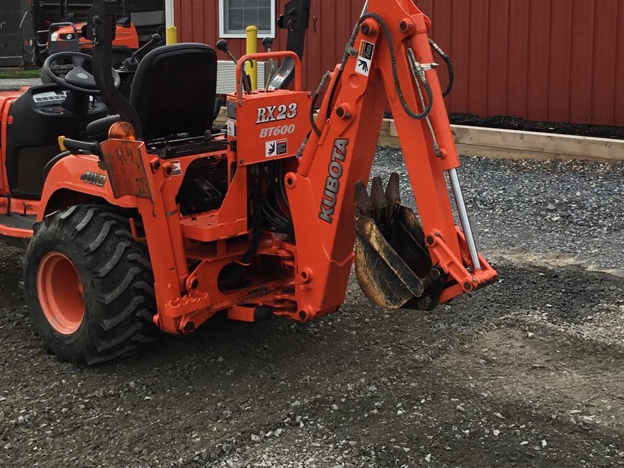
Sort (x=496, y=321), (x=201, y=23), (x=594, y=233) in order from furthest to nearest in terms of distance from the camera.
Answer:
(x=201, y=23) > (x=594, y=233) > (x=496, y=321)

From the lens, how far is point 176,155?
4218mm

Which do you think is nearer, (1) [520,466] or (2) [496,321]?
(1) [520,466]

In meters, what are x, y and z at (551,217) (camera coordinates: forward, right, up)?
(7.03, 1.87, 0.13)

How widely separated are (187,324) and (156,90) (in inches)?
43.3

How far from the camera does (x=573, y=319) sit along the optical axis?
194 inches

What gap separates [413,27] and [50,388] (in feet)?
7.55

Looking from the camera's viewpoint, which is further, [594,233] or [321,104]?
[594,233]

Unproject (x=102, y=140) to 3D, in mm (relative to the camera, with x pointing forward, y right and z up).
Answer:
(4444, -1026, 458)

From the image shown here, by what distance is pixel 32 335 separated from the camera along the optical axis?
489cm

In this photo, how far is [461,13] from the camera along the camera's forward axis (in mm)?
10465

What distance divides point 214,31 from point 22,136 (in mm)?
7777

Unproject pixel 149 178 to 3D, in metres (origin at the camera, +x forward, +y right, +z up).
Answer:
(4.04, -0.72, 0.25)

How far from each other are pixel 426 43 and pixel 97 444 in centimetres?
208

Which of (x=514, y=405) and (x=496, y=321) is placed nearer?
(x=514, y=405)

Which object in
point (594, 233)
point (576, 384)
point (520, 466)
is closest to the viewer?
point (520, 466)

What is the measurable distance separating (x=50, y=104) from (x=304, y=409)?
8.54 ft

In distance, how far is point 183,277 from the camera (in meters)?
4.18

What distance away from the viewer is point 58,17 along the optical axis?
16.3 m

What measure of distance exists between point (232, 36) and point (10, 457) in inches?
381

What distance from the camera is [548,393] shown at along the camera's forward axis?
13.2ft

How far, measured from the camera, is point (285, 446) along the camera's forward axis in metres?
3.61

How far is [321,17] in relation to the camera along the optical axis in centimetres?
1167
